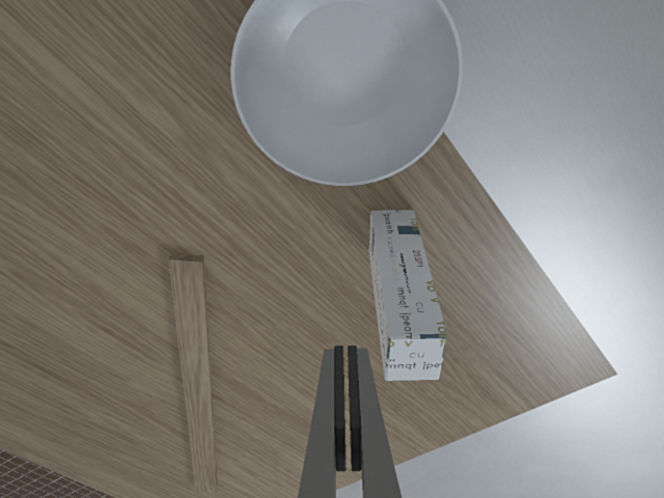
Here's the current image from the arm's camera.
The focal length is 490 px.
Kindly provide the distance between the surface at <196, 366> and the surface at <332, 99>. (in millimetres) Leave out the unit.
191
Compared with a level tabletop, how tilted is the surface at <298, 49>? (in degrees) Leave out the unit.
0
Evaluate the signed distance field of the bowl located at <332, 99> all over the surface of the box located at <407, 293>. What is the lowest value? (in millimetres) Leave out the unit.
29
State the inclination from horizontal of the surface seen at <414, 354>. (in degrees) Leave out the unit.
0
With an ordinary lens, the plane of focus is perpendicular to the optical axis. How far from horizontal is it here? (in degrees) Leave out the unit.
38
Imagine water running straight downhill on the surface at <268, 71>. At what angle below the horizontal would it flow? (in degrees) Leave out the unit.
31
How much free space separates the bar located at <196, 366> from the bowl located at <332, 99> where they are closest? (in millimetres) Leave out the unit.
81
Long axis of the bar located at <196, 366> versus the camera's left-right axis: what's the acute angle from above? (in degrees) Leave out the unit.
84
